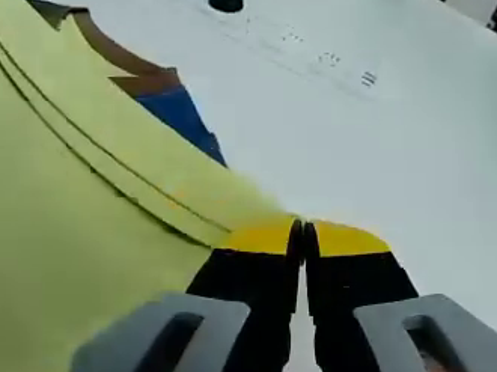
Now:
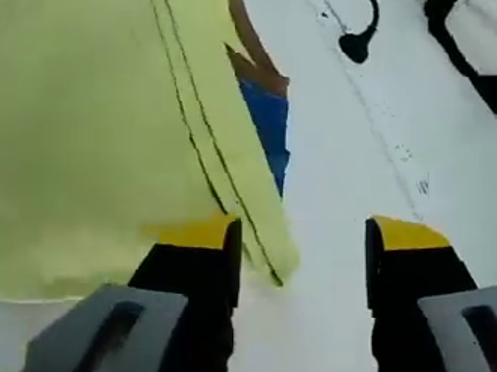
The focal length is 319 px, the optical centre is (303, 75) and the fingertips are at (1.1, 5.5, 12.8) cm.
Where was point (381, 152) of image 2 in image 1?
[305, 75]
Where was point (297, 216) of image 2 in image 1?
[256, 171]
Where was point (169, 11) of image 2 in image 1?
[33, 85]
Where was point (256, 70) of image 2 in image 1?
[142, 80]
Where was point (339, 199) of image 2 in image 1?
[287, 139]
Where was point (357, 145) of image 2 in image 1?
[278, 83]
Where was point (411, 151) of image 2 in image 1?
[337, 54]
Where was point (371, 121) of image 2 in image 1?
[279, 54]
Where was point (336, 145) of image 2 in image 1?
[257, 96]
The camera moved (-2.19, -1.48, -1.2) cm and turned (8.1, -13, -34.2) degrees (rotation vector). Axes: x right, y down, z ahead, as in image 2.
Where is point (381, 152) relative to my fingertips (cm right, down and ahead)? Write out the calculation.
Same point in image 1: (305, 75)
Lens distortion: too large to triangulate
Depth ≈ 27.9 cm
Right of the camera ≈ 7.1 cm
Down from the camera ≈ 7.0 cm
From the fingertips = (right, down, depth) − fingertips = (7.1, 7.0, 27.9) − (1.1, 5.5, 12.8) = (6.0, 1.5, 15.1) cm
Is that point where the fingertips would close? no
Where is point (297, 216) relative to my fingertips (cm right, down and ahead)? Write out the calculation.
Same point in image 1: (256, 171)
Lens distortion: too large to triangulate
Depth ≈ 17.9 cm
Right of the camera ≈ -0.4 cm
Down from the camera ≈ 8.5 cm
From the fingertips = (right, down, depth) − fingertips = (-0.4, 8.5, 17.9) − (1.1, 5.5, 12.8) = (-1.5, 3.0, 5.1) cm
Is that point where the fingertips would close? no
